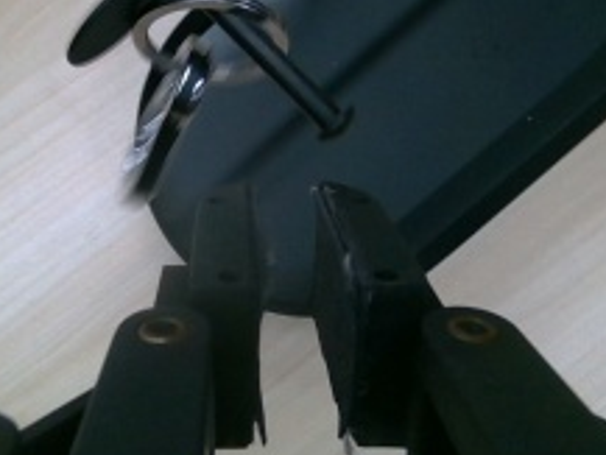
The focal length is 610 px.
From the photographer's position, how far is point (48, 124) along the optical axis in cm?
26.9

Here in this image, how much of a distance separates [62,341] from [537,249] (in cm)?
23.1

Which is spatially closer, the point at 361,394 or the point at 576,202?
the point at 361,394

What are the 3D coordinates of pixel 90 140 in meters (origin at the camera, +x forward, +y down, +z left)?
(0.272, -0.040, 0.099)

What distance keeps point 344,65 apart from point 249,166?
0.065 m

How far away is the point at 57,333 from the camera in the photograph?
275 mm

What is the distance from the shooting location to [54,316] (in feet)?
0.901

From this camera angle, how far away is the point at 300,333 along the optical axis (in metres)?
0.293

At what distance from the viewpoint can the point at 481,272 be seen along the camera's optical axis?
12.00 inches

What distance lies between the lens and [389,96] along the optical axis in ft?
0.958

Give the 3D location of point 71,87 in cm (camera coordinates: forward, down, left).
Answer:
(27.0, -6.5, 10.8)

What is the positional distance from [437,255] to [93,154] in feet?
0.551

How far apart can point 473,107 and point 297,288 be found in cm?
12.1

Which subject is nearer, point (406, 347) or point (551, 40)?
point (406, 347)

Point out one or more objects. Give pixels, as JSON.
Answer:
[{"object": "peg", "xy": [291, 76]}, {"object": "metal key ring", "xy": [199, 1]}]

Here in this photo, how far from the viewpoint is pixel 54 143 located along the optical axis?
270 mm

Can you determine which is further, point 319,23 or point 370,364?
point 319,23

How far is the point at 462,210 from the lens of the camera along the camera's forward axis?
0.301 metres
